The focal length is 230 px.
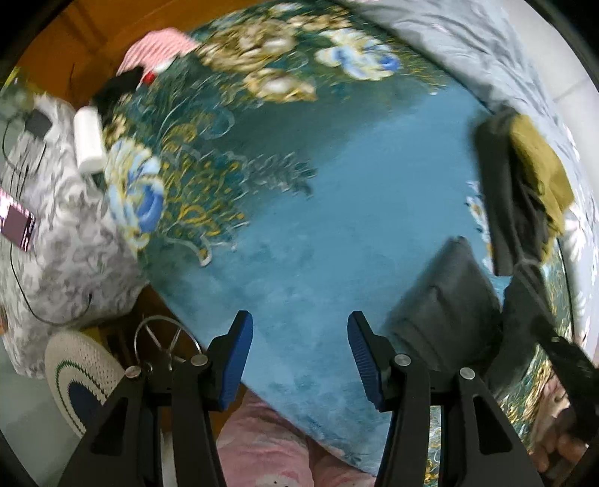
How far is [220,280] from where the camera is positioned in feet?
0.989

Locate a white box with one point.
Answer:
[88, 141]

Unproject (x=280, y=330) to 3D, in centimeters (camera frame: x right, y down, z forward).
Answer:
(-2.2, 9.9, 30.4)

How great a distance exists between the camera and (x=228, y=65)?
1.079ft

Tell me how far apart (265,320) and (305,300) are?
6.0 centimetres

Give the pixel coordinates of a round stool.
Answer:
[79, 371]

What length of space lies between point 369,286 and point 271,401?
0.225 metres

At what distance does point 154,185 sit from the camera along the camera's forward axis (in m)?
0.301

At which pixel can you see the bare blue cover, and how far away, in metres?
(318, 225), 0.315 metres

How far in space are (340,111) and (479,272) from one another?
1.204 feet

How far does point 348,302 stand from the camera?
31.0 cm

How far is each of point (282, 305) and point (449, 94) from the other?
1.942 ft

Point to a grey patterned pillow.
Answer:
(64, 225)

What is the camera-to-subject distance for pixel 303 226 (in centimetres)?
31.4

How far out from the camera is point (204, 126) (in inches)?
12.41

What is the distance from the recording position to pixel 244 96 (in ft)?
1.069

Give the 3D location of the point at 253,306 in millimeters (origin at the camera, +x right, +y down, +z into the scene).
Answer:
(-58, 65, 304)

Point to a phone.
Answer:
[17, 225]

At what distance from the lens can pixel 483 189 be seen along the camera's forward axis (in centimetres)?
32.7
